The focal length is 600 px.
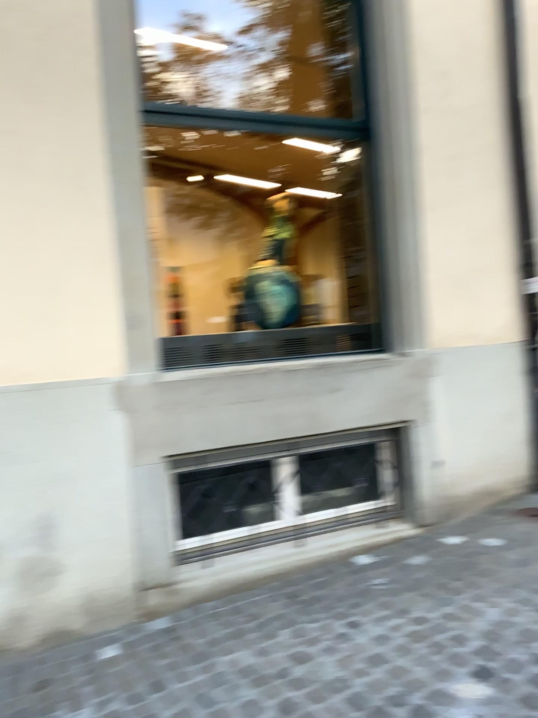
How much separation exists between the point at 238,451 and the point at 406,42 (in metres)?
2.50

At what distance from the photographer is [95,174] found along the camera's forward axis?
9.19ft

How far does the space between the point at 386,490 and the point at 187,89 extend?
8.06ft

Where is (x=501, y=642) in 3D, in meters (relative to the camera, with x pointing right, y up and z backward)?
(0.90, -1.13, -2.32)

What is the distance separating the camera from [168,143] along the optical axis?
116 inches

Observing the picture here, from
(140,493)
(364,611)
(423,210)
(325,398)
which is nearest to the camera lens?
(364,611)

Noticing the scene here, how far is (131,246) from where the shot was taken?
286cm

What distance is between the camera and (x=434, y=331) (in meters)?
3.46

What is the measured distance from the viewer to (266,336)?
3.45 metres

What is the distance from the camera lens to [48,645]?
2688mm

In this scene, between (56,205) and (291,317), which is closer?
(56,205)

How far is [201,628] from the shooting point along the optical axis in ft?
8.88

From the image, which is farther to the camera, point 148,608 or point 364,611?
point 148,608

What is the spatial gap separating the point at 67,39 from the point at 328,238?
69.9 inches

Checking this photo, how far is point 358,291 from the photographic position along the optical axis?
3.81m

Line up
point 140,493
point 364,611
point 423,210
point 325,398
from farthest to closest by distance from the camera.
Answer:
point 423,210, point 325,398, point 140,493, point 364,611

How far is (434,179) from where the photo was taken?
3465 mm

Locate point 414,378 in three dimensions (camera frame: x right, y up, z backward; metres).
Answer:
(0.83, -0.16, -3.40)

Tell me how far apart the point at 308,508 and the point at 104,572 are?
115 cm

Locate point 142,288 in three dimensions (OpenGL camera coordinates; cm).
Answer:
(-60, 30, -289)

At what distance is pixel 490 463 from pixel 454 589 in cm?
106

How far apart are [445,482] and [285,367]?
1202mm
